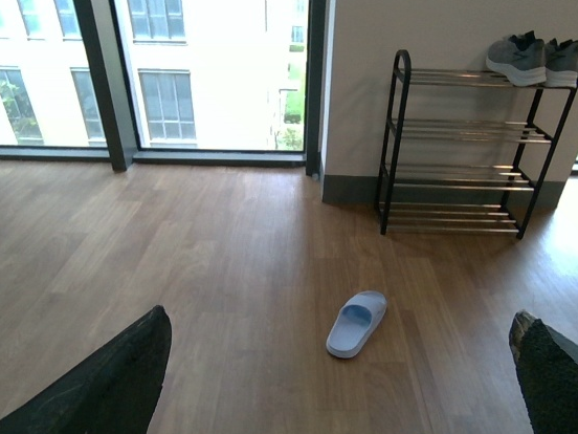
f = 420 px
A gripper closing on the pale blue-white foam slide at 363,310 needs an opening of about 86 mm.
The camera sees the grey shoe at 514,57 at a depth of 1097 mm.
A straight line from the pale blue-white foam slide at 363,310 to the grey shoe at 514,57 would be 785 mm long.
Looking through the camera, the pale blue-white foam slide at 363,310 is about 942 mm away.
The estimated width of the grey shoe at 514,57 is 153 mm.
